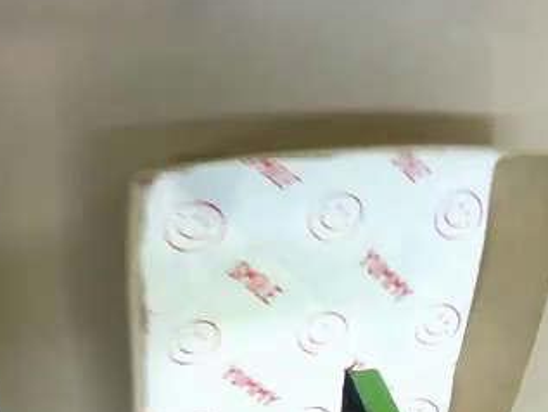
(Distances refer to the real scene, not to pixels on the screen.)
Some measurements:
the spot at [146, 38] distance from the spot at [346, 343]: 123 millimeters
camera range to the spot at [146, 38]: 167 millimeters
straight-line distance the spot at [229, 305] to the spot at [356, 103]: 76 millimeters
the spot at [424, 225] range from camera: 203 millimeters
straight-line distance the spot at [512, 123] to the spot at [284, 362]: 115 millimeters
